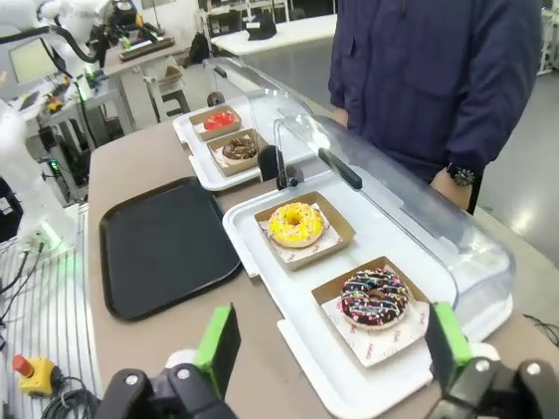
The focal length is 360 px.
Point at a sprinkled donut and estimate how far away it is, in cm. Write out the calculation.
Position in the image: (374, 297)
Edge pixels: (343, 289), (405, 306)
Apparent size = √((405 − 343)² + (306 − 289)²) = 64 px
Physical size ≈ 8.6 cm
Depth = focal length × physical size ÷ apparent size = 360 × 8.6 ÷ 64 = 48.4 cm
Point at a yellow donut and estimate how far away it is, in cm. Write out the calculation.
Position in the image: (296, 223)
Edge pixels: (269, 224), (323, 224)
Apparent size = 323 − 269 = 54 px
Physical size ≈ 9.0 cm
Depth = focal length × physical size ÷ apparent size = 360 × 9.0 ÷ 54 = 60.0 cm
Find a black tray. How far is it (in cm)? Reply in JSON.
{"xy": [169, 252], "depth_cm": 62.8}
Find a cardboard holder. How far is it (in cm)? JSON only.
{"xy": [336, 220], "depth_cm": 59.9}
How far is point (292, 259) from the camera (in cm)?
55.9
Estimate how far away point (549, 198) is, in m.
1.658
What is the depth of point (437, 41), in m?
0.535
